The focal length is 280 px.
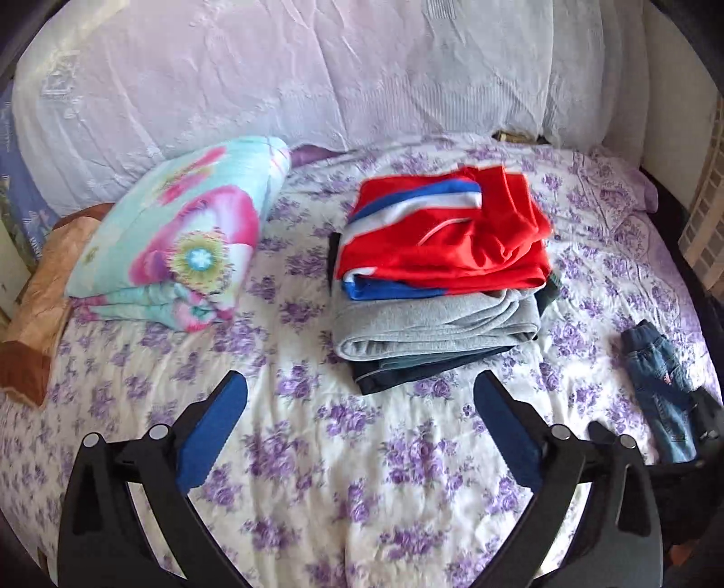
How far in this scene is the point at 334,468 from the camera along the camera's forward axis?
0.26 meters

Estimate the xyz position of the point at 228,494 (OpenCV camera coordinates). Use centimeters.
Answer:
(-14.4, 21.7, 22.4)

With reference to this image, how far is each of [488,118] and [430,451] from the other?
0.60 m

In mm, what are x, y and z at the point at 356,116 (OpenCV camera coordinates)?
(-7, -384, 501)

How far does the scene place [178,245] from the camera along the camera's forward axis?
317mm

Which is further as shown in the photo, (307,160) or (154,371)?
(307,160)

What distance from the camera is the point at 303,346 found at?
13.81 inches

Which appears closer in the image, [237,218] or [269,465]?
[269,465]

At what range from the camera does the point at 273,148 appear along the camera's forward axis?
0.51 m

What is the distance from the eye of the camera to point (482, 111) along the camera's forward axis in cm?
43.7

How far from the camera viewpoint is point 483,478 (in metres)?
0.23

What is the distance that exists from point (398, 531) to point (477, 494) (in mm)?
91

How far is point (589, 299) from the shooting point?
1.195 ft

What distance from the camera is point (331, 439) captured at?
277 millimetres

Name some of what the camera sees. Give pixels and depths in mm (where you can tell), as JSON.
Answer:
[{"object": "pale padded headboard", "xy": [316, 73], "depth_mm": 421}, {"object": "brown cloth", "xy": [40, 298]}, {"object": "bed sheet", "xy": [362, 474], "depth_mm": 252}, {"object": "grey garment", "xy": [434, 326], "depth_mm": 257}]

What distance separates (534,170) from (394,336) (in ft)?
1.68

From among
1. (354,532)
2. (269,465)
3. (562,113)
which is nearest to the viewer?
(354,532)

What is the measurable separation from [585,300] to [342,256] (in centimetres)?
41.9
